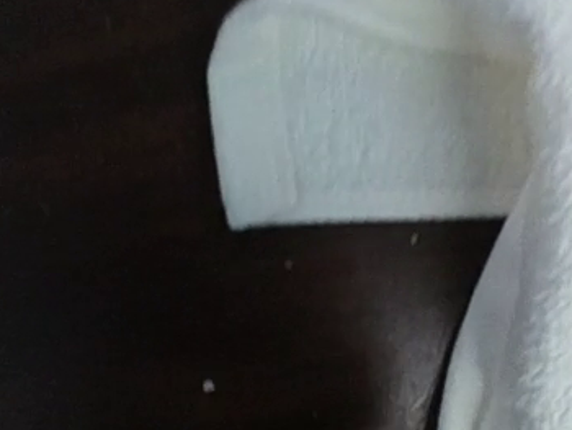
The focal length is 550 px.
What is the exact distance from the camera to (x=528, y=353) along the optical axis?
4.67 inches

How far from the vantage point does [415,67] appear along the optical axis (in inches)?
4.52

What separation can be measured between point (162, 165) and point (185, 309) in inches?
1.21

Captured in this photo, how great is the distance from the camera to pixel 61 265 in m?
0.11

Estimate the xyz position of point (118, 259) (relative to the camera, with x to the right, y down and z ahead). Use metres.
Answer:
(-0.036, 0.009, 0.114)

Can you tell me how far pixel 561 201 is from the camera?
0.386 ft

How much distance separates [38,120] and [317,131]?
0.06m

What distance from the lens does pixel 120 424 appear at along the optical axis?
11.6cm

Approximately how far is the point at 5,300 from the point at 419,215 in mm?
95

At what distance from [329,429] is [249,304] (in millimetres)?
34

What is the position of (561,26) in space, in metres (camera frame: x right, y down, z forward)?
(0.065, -0.046, 0.115)

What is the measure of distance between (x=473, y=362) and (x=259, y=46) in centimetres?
8.6

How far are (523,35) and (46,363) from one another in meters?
0.13

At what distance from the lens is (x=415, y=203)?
11.7 cm

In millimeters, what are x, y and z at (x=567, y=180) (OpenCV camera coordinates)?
(66, -8, 117)

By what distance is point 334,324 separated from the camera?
117mm

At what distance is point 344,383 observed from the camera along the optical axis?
0.12 metres

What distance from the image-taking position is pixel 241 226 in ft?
0.38
